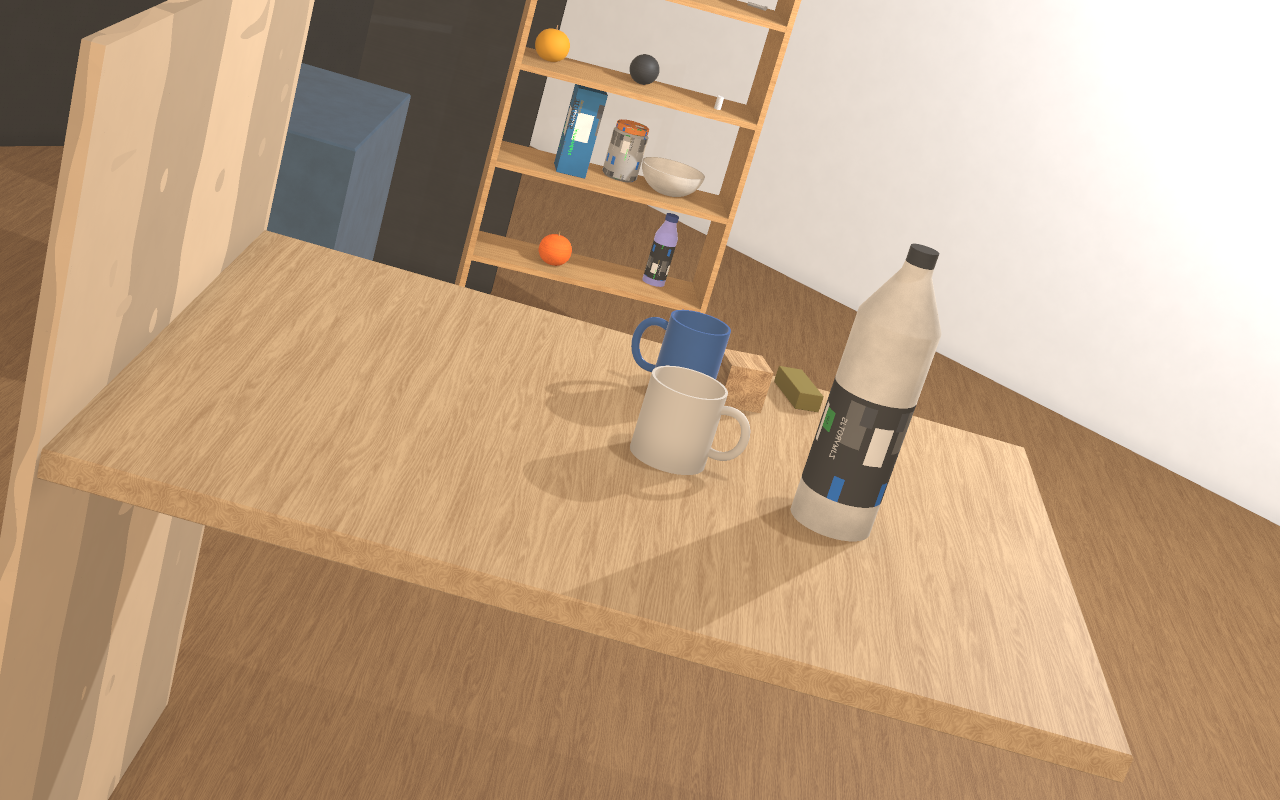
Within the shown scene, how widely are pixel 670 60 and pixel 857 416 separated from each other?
391.1cm

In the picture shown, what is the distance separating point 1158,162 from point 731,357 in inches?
111.32

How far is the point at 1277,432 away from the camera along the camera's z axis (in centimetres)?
450.9

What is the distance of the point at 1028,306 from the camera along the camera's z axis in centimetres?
490.3

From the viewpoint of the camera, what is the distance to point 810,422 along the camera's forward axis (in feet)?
7.105

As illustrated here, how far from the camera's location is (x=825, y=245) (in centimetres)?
529.6

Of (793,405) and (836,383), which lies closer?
(836,383)

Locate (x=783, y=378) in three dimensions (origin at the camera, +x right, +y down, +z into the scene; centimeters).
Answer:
(17.9, -2.7, 223.9)

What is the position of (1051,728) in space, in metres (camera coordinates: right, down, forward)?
(0.369, 0.295, 1.611)

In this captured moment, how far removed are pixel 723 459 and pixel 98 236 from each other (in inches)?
27.52

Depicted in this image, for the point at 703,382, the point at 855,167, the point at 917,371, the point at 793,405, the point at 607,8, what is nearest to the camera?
the point at 917,371

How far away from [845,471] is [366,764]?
100.9 centimetres

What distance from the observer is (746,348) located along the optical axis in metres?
4.664

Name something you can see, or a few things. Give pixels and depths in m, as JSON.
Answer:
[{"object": "block", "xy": [745, 380], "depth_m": 2.125}]

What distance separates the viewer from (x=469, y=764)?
259.5 cm

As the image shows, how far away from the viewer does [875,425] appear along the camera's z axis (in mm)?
1819

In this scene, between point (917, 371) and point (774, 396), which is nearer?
point (917, 371)

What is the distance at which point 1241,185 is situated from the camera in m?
4.495
